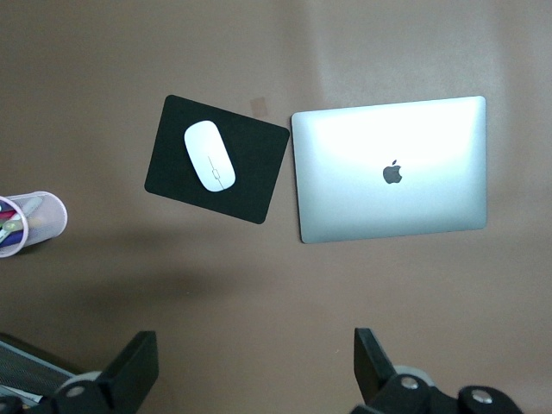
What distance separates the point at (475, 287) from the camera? Approximately 56.1 centimetres.
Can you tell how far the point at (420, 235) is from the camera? It's roughly 55.1 centimetres from the lens.
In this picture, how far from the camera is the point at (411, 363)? Approximately 58.3 centimetres.
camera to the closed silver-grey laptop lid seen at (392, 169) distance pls Approximately 53.0 centimetres.
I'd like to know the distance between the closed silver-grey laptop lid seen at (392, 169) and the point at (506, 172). Just about 18.5 centimetres.
